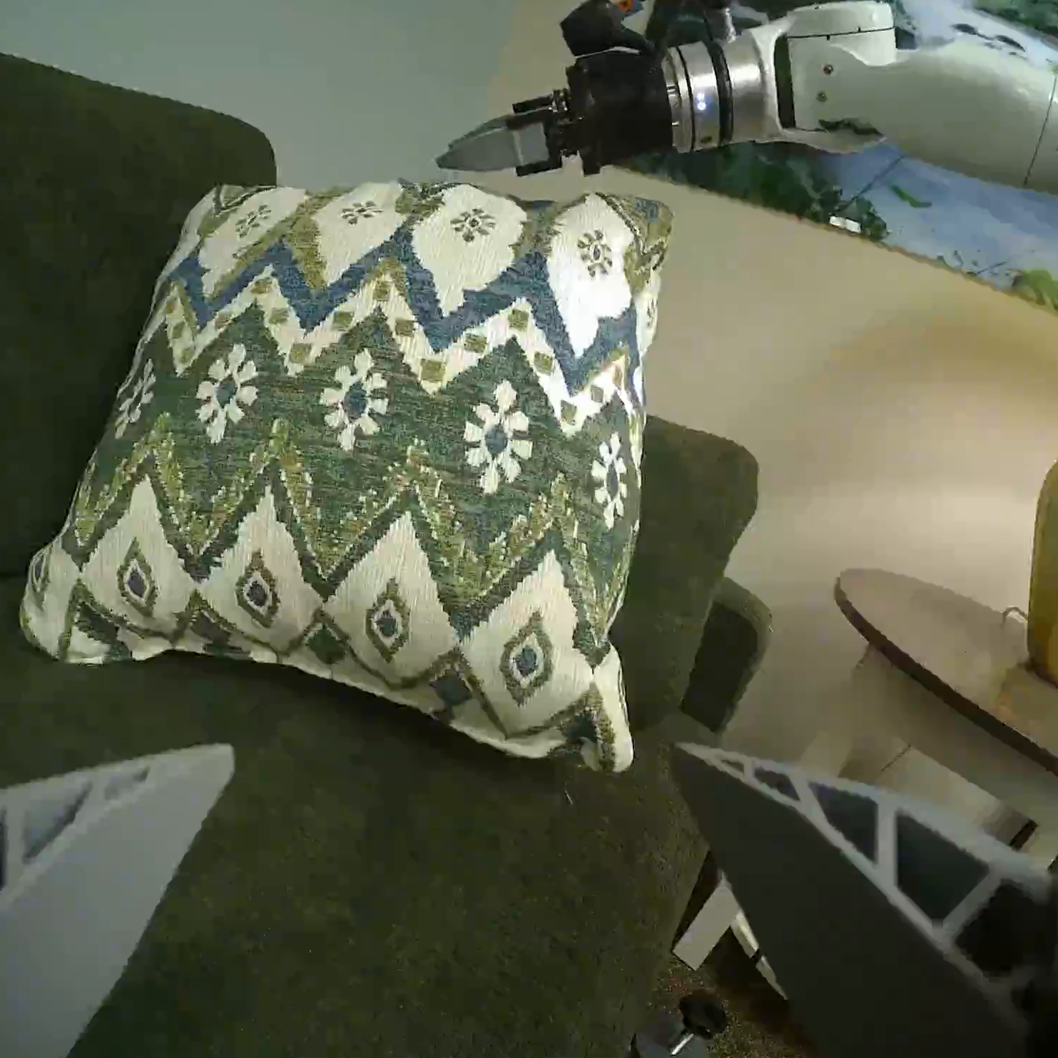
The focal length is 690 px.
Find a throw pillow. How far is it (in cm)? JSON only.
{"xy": [379, 470], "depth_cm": 39.7}
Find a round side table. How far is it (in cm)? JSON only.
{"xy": [973, 649], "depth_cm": 85.2}
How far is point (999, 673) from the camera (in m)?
0.800
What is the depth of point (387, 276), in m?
0.414
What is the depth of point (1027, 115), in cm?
35.8
